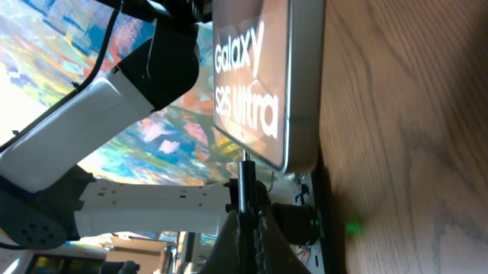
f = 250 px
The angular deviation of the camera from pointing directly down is 75 deg.
